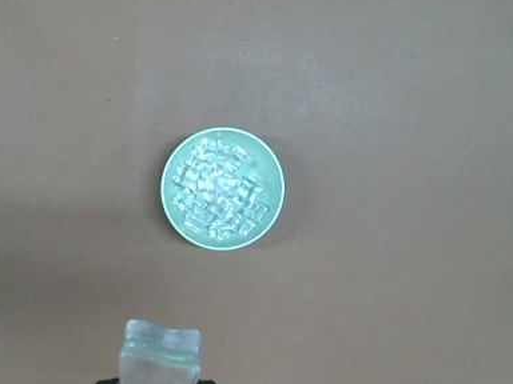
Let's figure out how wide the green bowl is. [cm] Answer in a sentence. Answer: I'd estimate 13.6 centimetres.
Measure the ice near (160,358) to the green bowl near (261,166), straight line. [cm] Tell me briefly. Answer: 45.3 centimetres
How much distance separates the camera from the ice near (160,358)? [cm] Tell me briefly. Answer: 15.7 centimetres, roughly.
